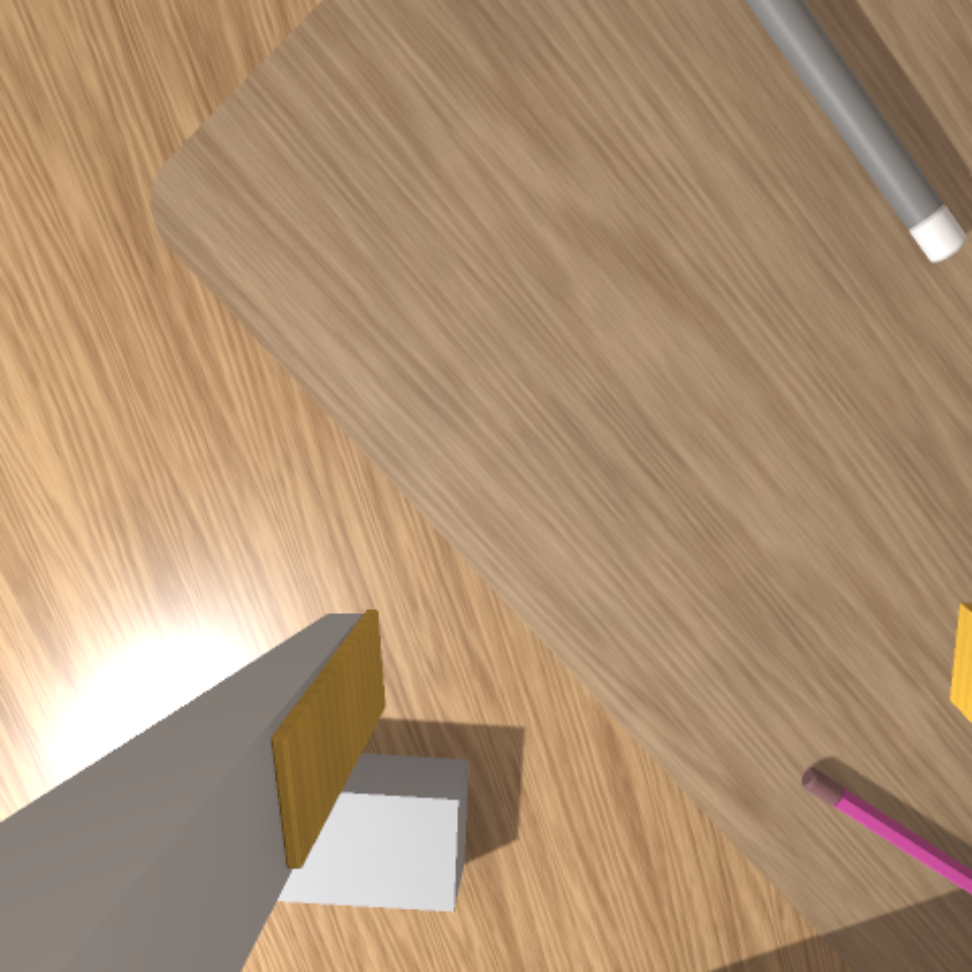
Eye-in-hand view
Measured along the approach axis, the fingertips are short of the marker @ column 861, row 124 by 12.7 centimetres.
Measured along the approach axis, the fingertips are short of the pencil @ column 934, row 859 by 13.4 centimetres.
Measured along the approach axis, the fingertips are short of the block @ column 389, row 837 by 11.9 centimetres.
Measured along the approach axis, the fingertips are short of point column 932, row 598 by 14.0 centimetres.
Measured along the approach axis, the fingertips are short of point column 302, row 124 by 13.8 centimetres.
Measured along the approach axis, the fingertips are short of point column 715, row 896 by 14.2 centimetres.
